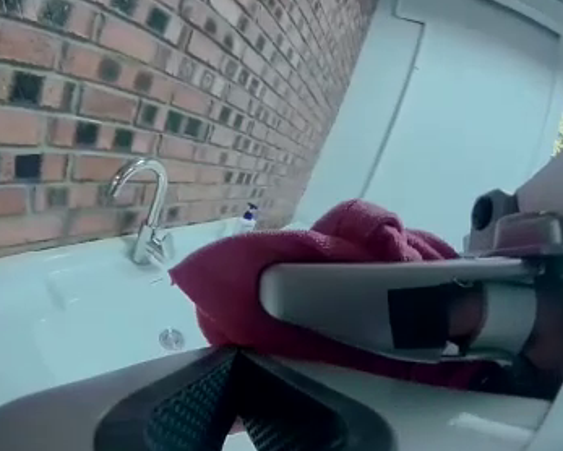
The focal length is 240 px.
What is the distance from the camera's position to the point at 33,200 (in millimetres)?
283

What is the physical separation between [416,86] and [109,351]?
6.469 ft

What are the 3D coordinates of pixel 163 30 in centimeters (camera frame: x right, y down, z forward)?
(-20.7, -37.8, 35.8)

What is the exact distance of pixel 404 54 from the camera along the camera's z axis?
1421mm

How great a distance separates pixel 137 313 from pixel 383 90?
182.5cm

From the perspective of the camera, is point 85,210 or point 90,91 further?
point 85,210

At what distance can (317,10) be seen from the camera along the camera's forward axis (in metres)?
0.790

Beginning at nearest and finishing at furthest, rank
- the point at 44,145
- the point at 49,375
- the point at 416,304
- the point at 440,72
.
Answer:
the point at 416,304
the point at 49,375
the point at 44,145
the point at 440,72

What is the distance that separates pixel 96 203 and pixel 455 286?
0.550m

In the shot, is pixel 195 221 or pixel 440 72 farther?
pixel 440 72

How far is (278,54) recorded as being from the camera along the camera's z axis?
0.723m

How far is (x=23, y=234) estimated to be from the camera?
11.16 inches

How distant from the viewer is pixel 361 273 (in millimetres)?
83

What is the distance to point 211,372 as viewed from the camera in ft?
0.268

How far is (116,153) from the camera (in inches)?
15.85

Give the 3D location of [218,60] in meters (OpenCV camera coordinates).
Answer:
(-0.141, -0.407, 0.522)

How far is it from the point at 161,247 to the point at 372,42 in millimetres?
1879

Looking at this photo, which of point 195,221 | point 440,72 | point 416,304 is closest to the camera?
point 416,304

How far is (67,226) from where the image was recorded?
364 millimetres

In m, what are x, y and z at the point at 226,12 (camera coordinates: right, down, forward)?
(-0.107, -0.504, 0.460)

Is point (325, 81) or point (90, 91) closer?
point (90, 91)

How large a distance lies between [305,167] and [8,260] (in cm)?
150.0

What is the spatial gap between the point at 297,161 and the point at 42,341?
1.327m
